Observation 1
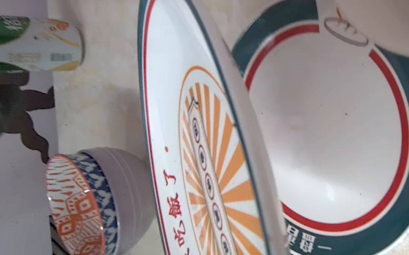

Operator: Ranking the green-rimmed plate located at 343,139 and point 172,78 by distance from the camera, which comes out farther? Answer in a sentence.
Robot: Of the green-rimmed plate located at 343,139 and point 172,78, the one farther from the camera is the green-rimmed plate located at 343,139.
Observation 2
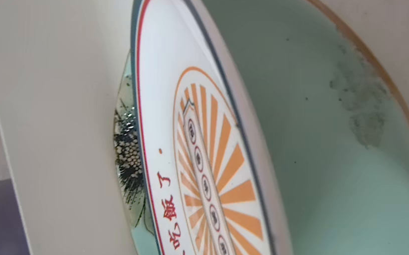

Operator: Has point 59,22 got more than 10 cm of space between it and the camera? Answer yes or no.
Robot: Yes.
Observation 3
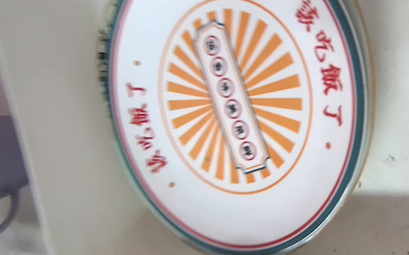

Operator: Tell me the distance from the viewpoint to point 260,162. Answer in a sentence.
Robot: The distance from the camera to point 260,162 is 19.8 cm.
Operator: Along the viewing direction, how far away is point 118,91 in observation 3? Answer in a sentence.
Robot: By my estimate, point 118,91 in observation 3 is 25.6 cm from the camera.
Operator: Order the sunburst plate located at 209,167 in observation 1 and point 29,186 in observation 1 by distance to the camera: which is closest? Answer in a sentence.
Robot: Between the sunburst plate located at 209,167 in observation 1 and point 29,186 in observation 1, the one more in the foreground is the sunburst plate located at 209,167 in observation 1.
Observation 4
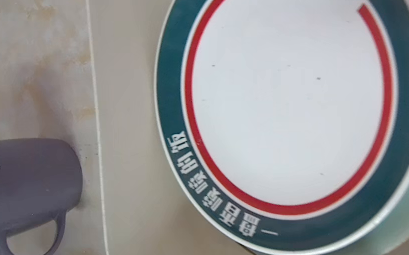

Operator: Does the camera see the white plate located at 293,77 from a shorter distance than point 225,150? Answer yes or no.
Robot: Yes.
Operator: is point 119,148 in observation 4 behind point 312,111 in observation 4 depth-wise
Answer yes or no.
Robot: Yes.
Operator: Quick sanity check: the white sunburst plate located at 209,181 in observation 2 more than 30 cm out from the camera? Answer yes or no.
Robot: No.
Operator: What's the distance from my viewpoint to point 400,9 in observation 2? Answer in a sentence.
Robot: In camera coordinates, point 400,9 in observation 2 has a depth of 10.9 cm.
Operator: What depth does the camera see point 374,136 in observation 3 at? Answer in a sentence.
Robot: Point 374,136 in observation 3 appears at a camera distance of 16.6 cm.
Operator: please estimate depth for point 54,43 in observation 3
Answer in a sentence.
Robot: The camera depth at point 54,43 in observation 3 is 25.9 cm.
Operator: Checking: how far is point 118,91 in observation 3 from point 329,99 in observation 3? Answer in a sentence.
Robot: From point 118,91 in observation 3 to point 329,99 in observation 3 it is 15.3 cm.
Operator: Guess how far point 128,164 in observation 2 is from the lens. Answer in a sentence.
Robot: Point 128,164 in observation 2 has a depth from the camera of 24.1 cm.
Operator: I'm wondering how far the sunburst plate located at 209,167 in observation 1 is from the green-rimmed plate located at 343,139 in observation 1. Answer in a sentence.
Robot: The straight-line distance between the green-rimmed plate located at 343,139 in observation 1 and the sunburst plate located at 209,167 in observation 1 is 11.1 cm.
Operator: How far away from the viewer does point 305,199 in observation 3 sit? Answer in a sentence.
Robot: From where the picture was taken, point 305,199 in observation 3 is about 17.8 cm away.
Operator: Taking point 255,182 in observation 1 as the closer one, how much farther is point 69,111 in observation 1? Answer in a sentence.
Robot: Depth-wise, point 69,111 in observation 1 exceeds point 255,182 in observation 1 by 52.4 cm.
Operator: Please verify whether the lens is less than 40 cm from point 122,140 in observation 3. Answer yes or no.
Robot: Yes.
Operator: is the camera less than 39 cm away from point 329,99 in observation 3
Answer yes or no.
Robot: Yes.
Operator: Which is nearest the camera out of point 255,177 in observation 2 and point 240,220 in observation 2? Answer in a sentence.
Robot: Of point 255,177 in observation 2 and point 240,220 in observation 2, nearest the camera position is point 255,177 in observation 2.
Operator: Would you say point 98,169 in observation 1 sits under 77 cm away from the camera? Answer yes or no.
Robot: Yes.
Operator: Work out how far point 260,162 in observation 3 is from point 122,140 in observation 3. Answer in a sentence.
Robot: Point 260,162 in observation 3 and point 122,140 in observation 3 are 10.9 cm apart.
